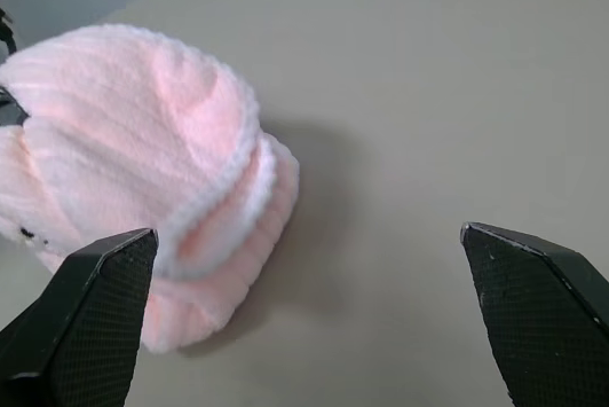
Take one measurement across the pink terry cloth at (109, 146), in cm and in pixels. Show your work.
Physical size ≈ 14.8 cm
Opposite edges: (3, 64), (262, 265)
Apparent size = √((262 - 3)² + (265 - 64)²) = 328 px
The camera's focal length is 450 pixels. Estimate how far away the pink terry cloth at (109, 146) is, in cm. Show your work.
Distance = focal length · physical size / apparent size = 450 · 14.8 / 328 = 20.3 cm
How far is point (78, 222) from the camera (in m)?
0.162
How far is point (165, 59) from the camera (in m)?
0.211
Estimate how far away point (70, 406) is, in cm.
6.1
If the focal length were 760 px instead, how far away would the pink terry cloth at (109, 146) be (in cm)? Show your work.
Distance = focal length · physical size / apparent size = 760 · 14.8 / 328 = 34.3 cm
